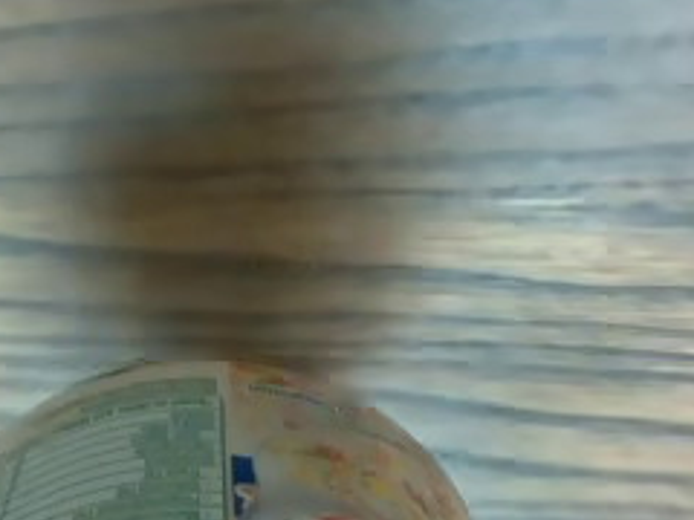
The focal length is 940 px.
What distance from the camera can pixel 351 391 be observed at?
0.158 meters

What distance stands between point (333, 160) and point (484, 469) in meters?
0.059

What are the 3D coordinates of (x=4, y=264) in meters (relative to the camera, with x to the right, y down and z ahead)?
(-0.057, 0.001, 0.149)

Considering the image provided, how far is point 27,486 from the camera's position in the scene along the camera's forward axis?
0.083 meters

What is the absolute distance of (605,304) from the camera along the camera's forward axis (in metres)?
0.156

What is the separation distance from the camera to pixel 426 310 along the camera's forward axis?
6.09 inches

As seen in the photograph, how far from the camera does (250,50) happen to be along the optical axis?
14.3cm

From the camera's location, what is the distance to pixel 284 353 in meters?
0.156

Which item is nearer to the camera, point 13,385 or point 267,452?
point 267,452

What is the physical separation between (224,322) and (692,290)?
75 mm

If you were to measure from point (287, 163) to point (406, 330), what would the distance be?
34 millimetres

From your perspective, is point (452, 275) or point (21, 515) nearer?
point (21, 515)

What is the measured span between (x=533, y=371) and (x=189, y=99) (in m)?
0.071

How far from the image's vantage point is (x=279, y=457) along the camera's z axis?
85 mm

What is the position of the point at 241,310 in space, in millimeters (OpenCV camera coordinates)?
(-18, 8, 153)

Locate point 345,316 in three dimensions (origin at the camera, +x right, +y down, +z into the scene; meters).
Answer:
(-0.001, 0.009, 0.154)

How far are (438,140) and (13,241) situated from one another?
2.74 inches

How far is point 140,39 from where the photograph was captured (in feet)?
0.464

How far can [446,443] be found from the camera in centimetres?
16.1

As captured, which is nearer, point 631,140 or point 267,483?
point 267,483

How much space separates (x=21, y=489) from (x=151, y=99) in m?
0.076
